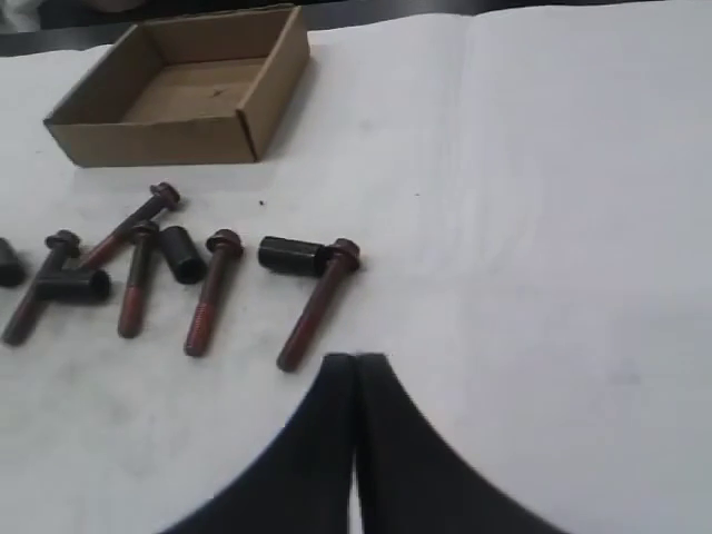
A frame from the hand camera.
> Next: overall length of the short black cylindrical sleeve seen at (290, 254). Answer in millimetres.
Estimated 37 mm.
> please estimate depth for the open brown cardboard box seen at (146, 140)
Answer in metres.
Maybe 0.369 m.
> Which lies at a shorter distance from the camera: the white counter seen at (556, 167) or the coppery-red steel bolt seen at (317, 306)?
Closer: the coppery-red steel bolt
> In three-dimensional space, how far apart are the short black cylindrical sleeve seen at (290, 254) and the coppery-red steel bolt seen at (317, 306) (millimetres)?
About 35 mm.
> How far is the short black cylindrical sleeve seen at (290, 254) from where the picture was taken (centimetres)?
I'd estimate 28.2 cm.
